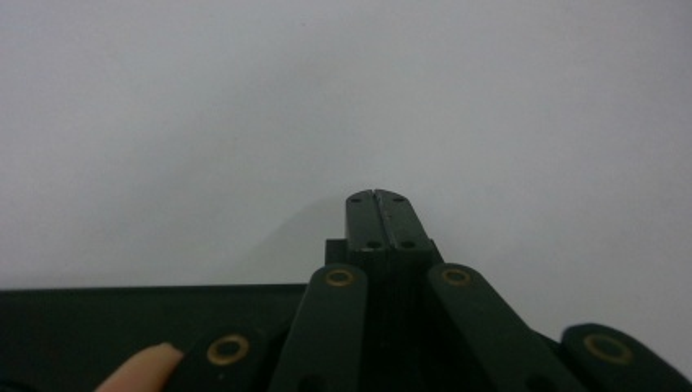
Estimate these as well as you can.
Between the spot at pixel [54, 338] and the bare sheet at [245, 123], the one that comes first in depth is the spot at pixel [54, 338].
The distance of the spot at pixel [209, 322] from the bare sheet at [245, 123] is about 72 millimeters.
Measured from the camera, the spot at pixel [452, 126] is 131 millimeters away.
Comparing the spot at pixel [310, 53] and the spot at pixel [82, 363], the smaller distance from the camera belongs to the spot at pixel [82, 363].
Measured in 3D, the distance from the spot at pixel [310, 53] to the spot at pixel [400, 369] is 118 millimeters.
